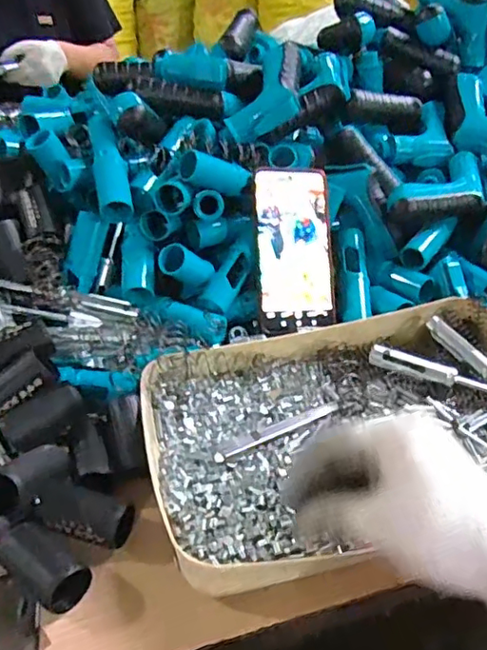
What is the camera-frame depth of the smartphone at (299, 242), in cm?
57.1
